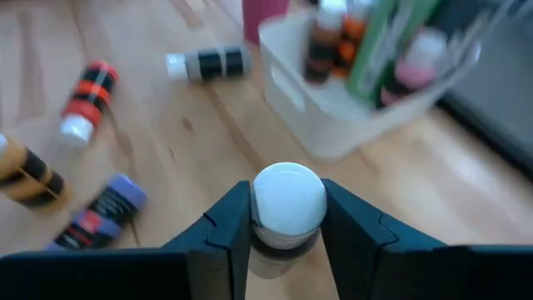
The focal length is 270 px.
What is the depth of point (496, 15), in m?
0.226
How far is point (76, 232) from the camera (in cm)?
19.6
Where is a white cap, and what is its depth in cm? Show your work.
Pixel: (77, 127)
Opposite edges: (71, 145), (80, 116)
Size in pixels = sqrt((80 - 71)**2 + (145 - 116)**2) = 30 px
Physical size ~ 3.0 cm
Distance = focal length * physical size / size in pixels = 270 * 3.0 / 30 = 27.0 cm
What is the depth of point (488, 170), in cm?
28.5
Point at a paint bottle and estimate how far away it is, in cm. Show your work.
Pixel: (93, 229)
Opposite edges: (84, 210), (113, 238)
Size in pixels = sqrt((113 - 84)**2 + (238 - 210)**2) = 40 px
Physical size ~ 3.1 cm
Distance = focal length * physical size / size in pixels = 270 * 3.1 / 40 = 20.9 cm
